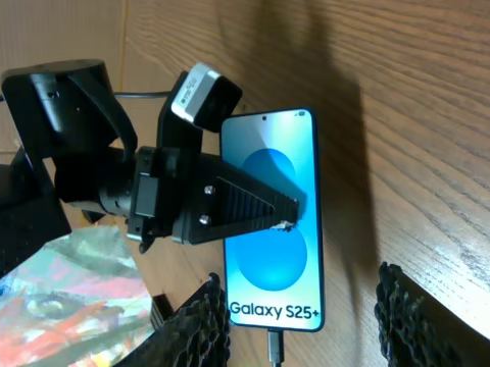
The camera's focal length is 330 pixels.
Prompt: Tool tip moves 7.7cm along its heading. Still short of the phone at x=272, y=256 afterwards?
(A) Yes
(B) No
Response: A

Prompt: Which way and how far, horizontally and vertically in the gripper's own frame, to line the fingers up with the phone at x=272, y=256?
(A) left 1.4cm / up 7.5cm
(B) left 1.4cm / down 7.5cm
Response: B

